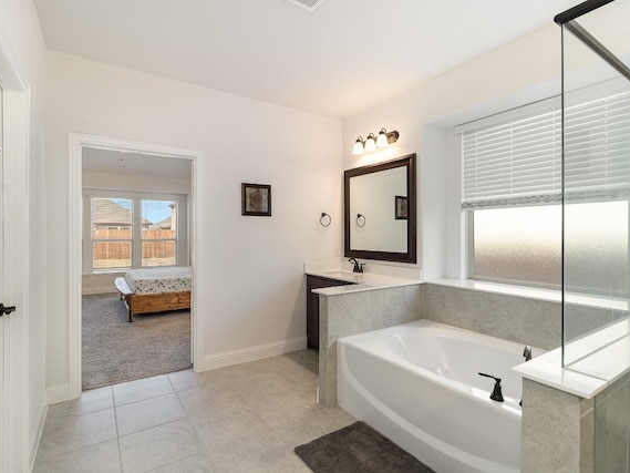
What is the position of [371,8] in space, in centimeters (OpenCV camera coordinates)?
(34, -136, 204)

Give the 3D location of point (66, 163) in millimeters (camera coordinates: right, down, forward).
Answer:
(-1884, -555, 2509)

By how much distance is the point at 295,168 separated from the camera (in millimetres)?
3664

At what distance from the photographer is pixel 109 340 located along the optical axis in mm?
3905

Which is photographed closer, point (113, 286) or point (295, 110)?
point (295, 110)

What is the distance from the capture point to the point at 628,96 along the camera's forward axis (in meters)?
1.55

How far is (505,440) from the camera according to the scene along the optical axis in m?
1.53

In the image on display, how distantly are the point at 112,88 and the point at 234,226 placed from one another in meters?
1.51

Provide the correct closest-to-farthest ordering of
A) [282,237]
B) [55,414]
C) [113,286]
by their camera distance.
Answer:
[55,414] < [282,237] < [113,286]

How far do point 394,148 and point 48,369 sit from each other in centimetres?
346

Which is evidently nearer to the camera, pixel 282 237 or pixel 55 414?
pixel 55 414

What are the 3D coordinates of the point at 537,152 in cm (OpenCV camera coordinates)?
(166, -63, 260)

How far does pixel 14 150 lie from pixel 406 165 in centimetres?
286

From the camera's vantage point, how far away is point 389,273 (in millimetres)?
3435

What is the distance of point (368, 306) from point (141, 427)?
1790 mm

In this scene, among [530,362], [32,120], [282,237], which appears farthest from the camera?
[282,237]

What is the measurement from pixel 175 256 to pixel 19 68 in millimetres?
6588

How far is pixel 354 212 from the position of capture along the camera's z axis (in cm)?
386

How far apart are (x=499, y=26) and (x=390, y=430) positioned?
2653 millimetres

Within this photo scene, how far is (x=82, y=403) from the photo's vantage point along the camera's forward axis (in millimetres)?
2458

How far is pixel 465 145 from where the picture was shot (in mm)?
3112

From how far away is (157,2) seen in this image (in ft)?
6.41

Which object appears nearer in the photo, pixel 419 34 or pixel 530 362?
pixel 530 362
